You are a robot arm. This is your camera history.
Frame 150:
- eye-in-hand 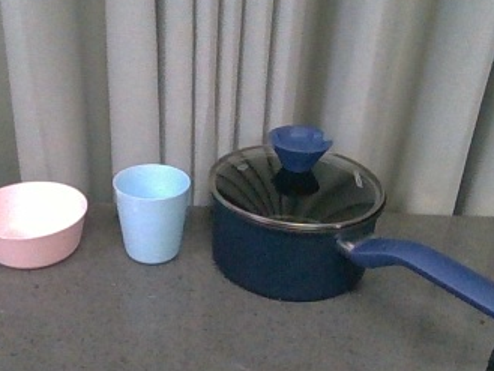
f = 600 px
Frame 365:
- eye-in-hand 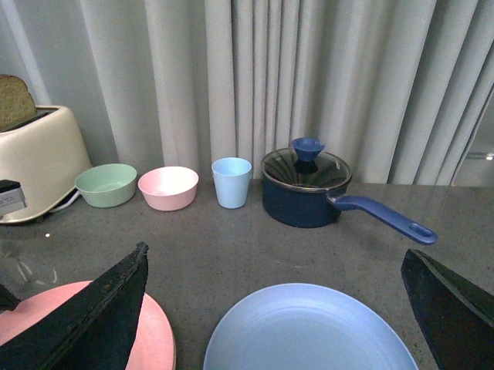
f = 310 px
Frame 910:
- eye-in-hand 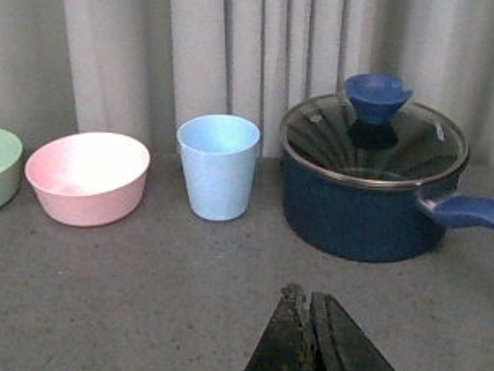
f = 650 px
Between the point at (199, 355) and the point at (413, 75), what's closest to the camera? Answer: The point at (199, 355) is in front.
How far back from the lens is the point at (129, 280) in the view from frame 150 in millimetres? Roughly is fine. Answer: About 562 mm.
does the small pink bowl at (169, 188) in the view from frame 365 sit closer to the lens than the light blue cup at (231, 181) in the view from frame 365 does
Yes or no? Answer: no
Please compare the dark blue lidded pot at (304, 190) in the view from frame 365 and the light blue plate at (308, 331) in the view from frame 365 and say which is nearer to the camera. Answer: Pretty sure it's the light blue plate.
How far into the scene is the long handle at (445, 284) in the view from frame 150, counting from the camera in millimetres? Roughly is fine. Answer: It's roughly 460 mm from the lens.
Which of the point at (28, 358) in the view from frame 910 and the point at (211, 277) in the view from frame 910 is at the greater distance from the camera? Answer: The point at (211, 277) in the view from frame 910 is farther.
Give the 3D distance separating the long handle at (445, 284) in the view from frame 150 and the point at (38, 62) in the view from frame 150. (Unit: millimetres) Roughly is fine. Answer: Best guess: 433 mm.
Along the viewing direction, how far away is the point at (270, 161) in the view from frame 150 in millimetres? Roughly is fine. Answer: The point at (270, 161) in the view from frame 150 sits about 620 mm away.
